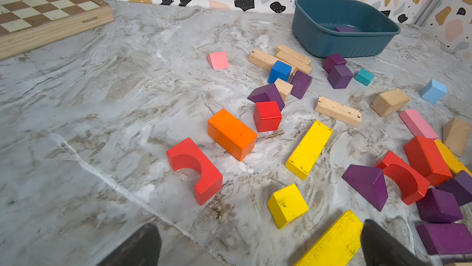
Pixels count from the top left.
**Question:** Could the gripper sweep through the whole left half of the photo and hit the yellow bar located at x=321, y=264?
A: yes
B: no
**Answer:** B: no

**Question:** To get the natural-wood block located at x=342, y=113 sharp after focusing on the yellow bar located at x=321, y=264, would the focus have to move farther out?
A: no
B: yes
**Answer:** B: yes

